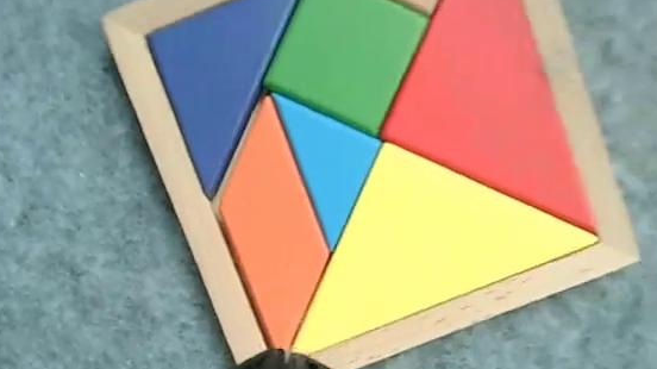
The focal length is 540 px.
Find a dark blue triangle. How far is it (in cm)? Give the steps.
Position in the image: (213, 73)
Edges: (149, 43), (262, 88)
Span in pixels = √((262 − 149)² + (88 − 43)²) = 122 px
True span ≈ 3.4 cm
Depth = focal length × true span / span in pixels = 540 × 3.4 / 122 = 15.0 cm
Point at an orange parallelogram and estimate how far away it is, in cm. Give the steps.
Position in the image: (274, 233)
Edges: (228, 240), (313, 208)
Span in pixels = √((313 − 228)² + (240 − 208)²) = 91 px
True span ≈ 2.6 cm
Depth = focal length × true span / span in pixels = 540 × 2.6 / 91 = 15.4 cm
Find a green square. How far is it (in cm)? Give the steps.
Position in the image: (344, 49)
Edges: (288, 25), (403, 77)
Span in pixels = √((403 − 288)² + (77 − 25)²) = 126 px
True span ≈ 3.5 cm
Depth = focal length × true span / span in pixels = 540 × 3.5 / 126 = 15.0 cm
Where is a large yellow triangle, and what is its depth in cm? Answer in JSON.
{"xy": [439, 238], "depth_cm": 15.3}
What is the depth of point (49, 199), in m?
0.164
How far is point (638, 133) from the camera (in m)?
0.161
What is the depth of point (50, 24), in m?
0.160
